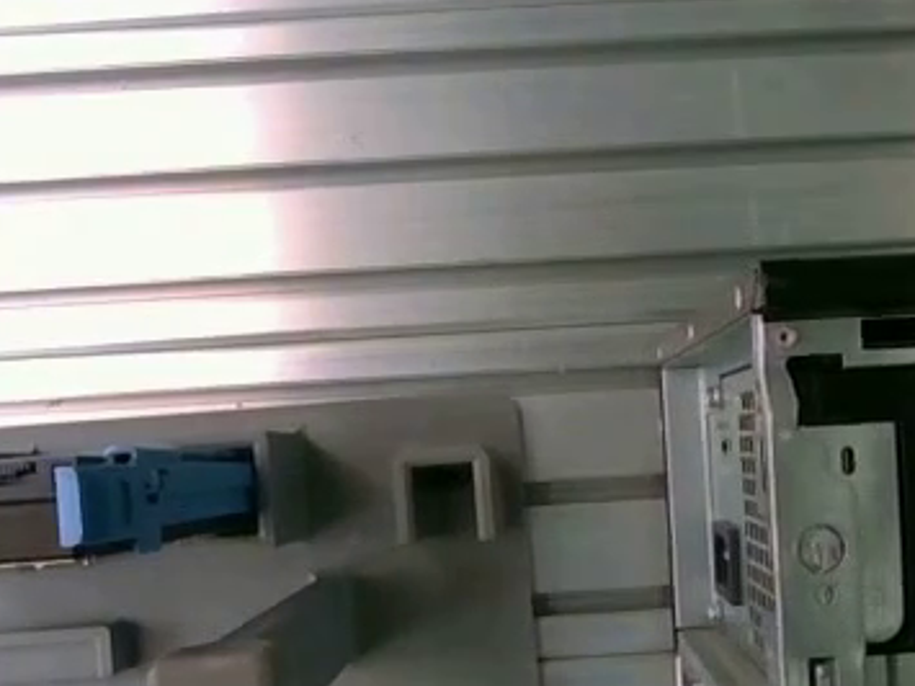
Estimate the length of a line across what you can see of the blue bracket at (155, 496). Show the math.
Real span ≈ 2.4 cm
Opposite edges: (155, 450), (155, 548)
Span in the image = 548 - 450 = 98 px
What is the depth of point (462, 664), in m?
0.36
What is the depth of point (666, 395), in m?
0.36
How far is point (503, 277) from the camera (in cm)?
36.9
